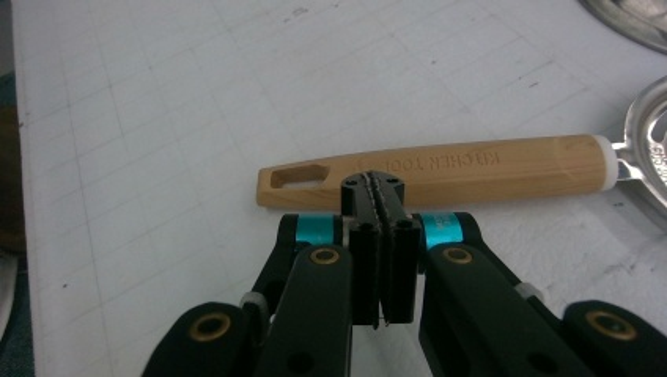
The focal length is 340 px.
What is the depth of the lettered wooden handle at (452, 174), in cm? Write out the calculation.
True size: about 12.0 cm
Edge pixels: (257, 189), (615, 162)
Size in the image = sqrt((615 - 257)^2 + (189 - 162)^2) = 359 px
Distance = focal length * true size / size in the image = 340 * 12.0 / 359 = 11.4 cm
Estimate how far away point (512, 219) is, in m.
0.121
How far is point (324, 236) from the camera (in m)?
0.083
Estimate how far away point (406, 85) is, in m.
0.156
